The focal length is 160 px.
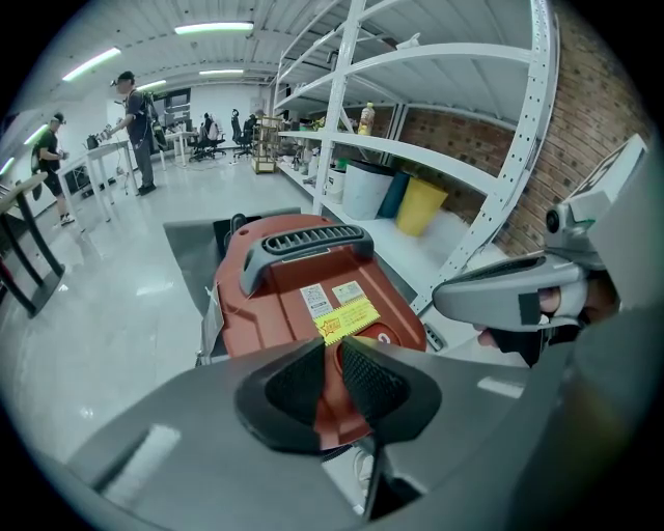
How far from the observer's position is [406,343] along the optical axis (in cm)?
12.5

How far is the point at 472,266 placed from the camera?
1.186ft

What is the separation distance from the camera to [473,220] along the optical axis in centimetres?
75.9

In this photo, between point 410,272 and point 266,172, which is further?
point 266,172

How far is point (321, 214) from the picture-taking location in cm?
121.8

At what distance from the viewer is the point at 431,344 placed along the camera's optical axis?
21.02 inches

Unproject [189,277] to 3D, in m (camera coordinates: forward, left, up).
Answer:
(0.248, 0.277, -0.029)

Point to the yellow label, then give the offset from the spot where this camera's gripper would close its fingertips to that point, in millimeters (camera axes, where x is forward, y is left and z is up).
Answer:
[347, 316], offset (21, -7, 6)

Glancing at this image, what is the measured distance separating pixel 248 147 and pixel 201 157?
140.0 cm

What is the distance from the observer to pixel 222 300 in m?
0.126

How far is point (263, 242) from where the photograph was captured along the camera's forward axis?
11.9cm

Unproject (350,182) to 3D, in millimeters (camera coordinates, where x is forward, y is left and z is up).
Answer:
(750, -106, 417)

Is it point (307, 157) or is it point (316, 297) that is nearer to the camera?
point (316, 297)

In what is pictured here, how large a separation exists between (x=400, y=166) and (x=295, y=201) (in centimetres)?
97.6

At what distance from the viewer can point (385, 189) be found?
736 millimetres

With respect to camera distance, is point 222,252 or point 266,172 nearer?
point 222,252

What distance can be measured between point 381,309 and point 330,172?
37.75 inches

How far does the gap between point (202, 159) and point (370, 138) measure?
4.738 meters
